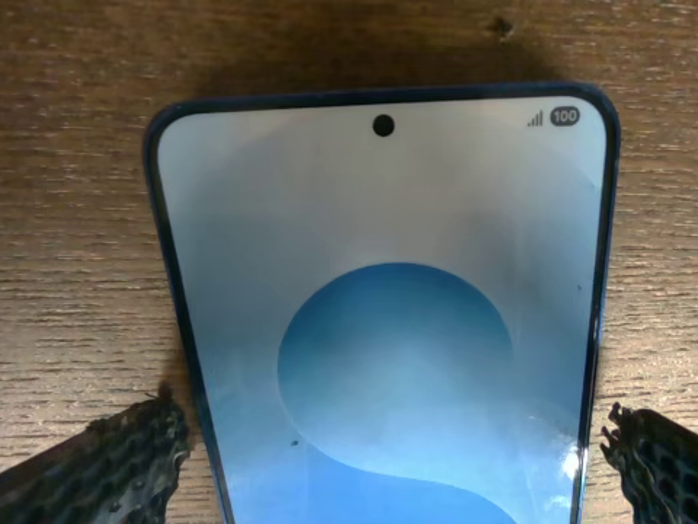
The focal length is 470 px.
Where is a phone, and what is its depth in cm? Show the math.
Location: (383, 219)
Edge pixels: (175, 303), (601, 303)
Apparent span = 601 − 175 = 426 px
True span ≈ 7.5 cm
Distance from the camera = focal length × true span / apparent span = 470 × 7.5 / 426 = 8.3 cm
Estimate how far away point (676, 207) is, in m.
0.091
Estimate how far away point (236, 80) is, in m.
0.078
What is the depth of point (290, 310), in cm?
8.2
